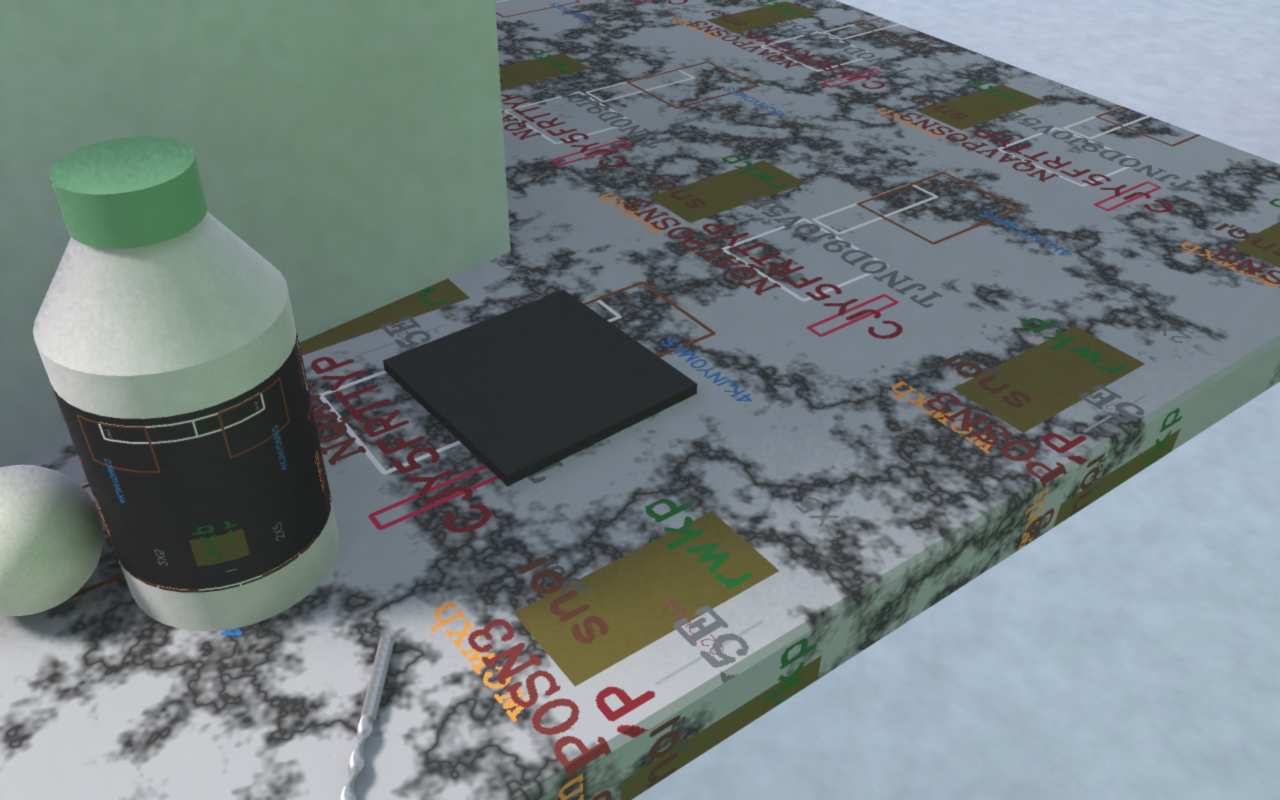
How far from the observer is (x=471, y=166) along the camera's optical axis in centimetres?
42.2

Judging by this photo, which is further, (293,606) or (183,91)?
(183,91)

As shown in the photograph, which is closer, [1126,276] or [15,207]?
[15,207]

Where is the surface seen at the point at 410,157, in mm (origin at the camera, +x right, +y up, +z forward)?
(-84, 89, 400)

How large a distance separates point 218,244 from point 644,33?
0.478m

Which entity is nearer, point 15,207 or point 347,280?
point 15,207

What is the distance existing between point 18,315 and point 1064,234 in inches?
15.92

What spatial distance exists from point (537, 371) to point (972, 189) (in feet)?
0.816

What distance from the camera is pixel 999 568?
1.543 metres

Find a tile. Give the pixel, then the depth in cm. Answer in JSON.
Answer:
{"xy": [538, 384], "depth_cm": 37.6}

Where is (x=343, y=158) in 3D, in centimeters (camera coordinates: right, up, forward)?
(-10.3, 8.4, 38.0)

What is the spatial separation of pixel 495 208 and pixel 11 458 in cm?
19.5

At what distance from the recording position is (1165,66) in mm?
3170

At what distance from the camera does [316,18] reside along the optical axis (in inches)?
13.75

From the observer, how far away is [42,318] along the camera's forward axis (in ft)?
0.821

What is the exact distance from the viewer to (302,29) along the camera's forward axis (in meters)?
0.348

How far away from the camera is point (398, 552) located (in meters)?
0.316

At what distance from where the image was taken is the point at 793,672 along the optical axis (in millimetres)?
305
